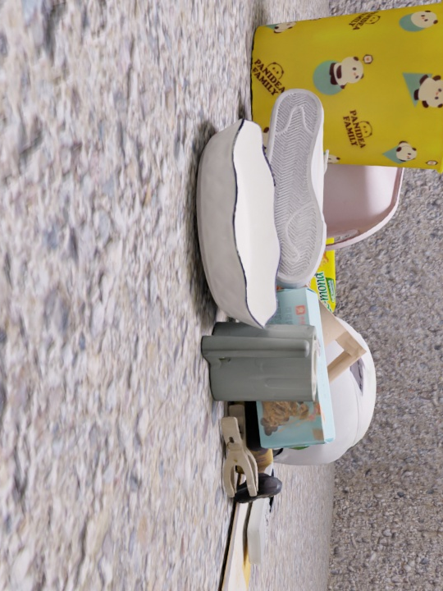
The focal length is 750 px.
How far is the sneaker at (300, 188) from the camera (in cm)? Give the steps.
Edge pixels: (292, 88), (303, 287)
True size across the view ≈ 23.9 cm
Size in pixels = sqrt((303 - 292)^2 + (287 - 88)^2) = 199 px
Distance = focal length * true size / size in pixels = 750 * 23.9 / 199 = 90.1 cm
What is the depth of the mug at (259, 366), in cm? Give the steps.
Edge pixels: (201, 354), (317, 354)
True size across the view ≈ 11.8 cm
Size in pixels = 317 - 201 = 116 px
Distance = focal length * true size / size in pixels = 750 * 11.8 / 116 = 76.3 cm
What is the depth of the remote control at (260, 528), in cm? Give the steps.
Edge pixels: (260, 497), (255, 565)
True size across the view ≈ 9.0 cm
Size in pixels = sqrt((260 - 255)^2 + (565 - 497)^2) = 68 px
Distance = focal length * true size / size in pixels = 750 * 9.0 / 68 = 99.3 cm
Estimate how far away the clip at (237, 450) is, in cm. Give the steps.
Edge pixels: (231, 404), (235, 494)
True size across the view ≈ 10.0 cm
Size in pixels = sqrt((235 - 231)^2 + (494 - 404)^2) = 90 px
Distance = focal length * true size / size in pixels = 750 * 10.0 / 90 = 83.3 cm
